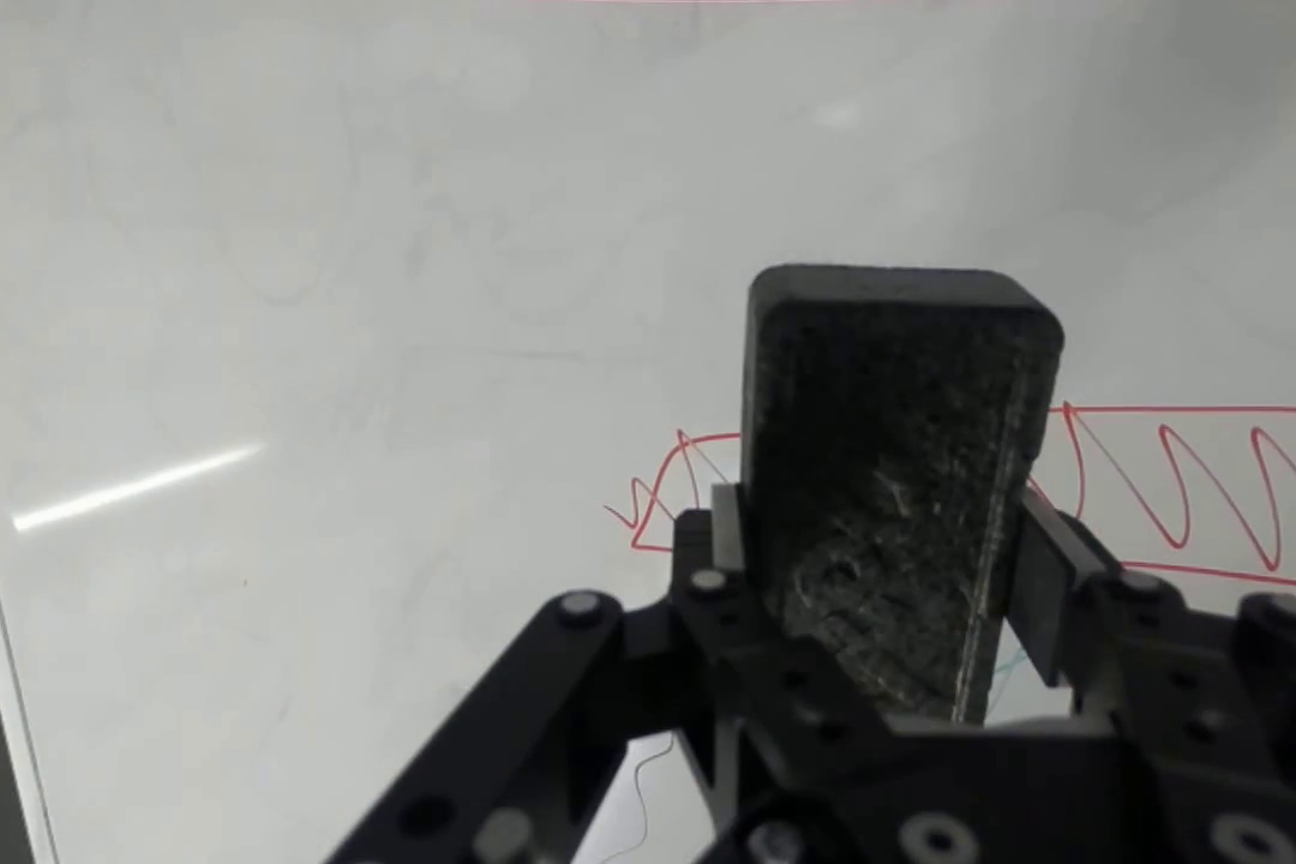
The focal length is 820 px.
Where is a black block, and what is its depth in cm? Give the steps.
Position in the image: (912, 397)
Edges: (741, 474), (1019, 500)
Apparent size = √((1019 - 741)² + (500 - 474)²) = 279 px
True size ≈ 4.9 cm
Depth = focal length × true size / apparent size = 820 × 4.9 / 279 = 14.4 cm
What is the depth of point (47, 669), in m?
0.50
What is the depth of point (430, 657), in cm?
43.3
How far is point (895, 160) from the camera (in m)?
0.32
